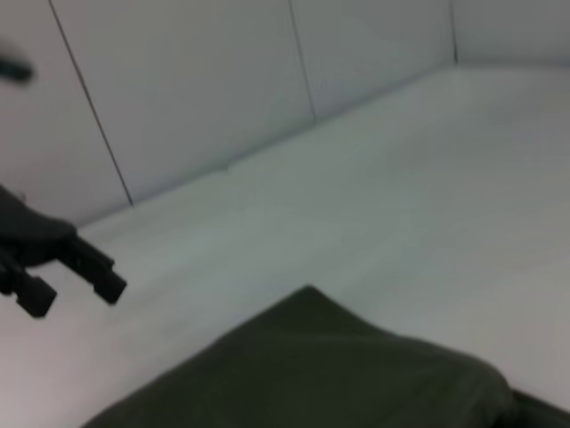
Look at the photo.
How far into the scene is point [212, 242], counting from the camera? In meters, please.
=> Around 0.659 meters.
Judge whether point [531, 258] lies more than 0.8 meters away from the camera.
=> No.
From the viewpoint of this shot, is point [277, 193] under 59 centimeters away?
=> No.
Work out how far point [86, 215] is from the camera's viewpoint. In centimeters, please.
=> Around 84.0 centimeters.
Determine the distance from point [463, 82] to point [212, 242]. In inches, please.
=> Around 24.2 inches.
